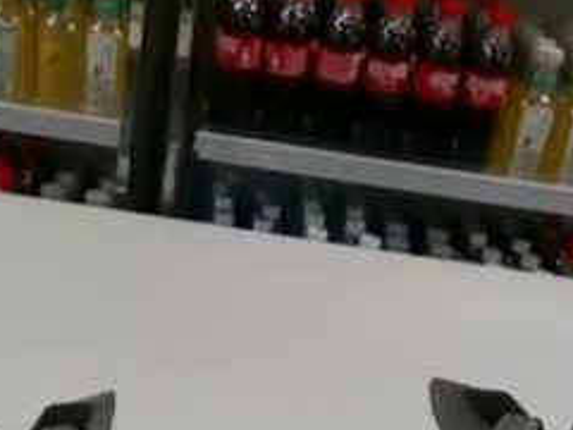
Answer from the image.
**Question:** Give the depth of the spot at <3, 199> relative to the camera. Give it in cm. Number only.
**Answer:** 62.7

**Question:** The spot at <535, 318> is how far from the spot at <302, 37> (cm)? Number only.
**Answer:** 63.3

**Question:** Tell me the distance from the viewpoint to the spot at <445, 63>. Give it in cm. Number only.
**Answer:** 111.9

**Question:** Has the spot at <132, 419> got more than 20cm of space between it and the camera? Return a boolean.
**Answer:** true

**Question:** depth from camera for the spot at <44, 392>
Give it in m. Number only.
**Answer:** 0.412

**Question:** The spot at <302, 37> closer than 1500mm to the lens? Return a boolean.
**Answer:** true

